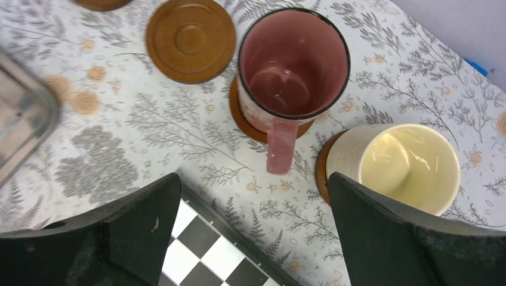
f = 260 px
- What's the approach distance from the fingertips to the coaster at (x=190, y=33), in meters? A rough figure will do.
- ~0.22 m.
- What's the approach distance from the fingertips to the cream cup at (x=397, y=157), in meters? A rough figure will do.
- ~0.10 m.
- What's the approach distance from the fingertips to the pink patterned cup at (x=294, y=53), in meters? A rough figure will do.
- ~0.16 m.
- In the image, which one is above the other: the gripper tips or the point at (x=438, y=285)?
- The gripper tips.
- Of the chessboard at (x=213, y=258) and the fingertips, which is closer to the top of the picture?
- The fingertips.
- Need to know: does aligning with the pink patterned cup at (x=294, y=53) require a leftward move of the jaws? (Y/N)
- N.
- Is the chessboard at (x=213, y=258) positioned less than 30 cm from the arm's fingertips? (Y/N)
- Y.
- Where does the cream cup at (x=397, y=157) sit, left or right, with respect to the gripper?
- Right.
